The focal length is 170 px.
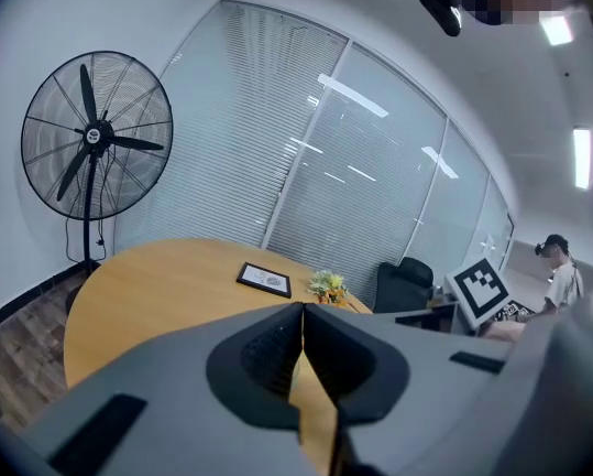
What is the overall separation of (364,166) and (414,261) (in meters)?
0.809

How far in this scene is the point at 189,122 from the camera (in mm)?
767

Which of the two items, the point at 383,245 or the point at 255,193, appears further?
the point at 383,245

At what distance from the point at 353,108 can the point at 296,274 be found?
3.650ft

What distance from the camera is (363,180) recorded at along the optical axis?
1035 millimetres

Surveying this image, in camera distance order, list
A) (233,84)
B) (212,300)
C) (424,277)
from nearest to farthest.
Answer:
1. (212,300)
2. (233,84)
3. (424,277)

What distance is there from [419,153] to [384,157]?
1.240 feet

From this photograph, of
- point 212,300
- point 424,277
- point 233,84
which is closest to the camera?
point 212,300

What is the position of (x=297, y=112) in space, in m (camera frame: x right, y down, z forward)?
(0.004, -0.762, 0.855)

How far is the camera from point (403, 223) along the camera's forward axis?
118.0cm

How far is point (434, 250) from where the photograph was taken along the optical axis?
1.319 meters

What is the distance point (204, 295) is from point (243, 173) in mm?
732

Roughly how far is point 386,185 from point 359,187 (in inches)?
9.17

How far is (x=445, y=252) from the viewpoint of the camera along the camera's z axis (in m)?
1.359

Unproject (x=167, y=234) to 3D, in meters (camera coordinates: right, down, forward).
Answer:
(-0.834, -0.011, 0.928)

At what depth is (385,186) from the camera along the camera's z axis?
1072 millimetres

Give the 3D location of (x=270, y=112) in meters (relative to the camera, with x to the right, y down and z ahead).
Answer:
(-0.163, -0.745, 0.832)

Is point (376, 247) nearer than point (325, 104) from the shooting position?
No

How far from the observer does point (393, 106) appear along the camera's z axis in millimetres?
911

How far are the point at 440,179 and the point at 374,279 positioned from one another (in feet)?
3.518

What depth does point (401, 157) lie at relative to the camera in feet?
3.376

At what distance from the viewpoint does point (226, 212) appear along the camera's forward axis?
95.8 cm

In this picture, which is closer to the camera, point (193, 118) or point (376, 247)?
point (193, 118)
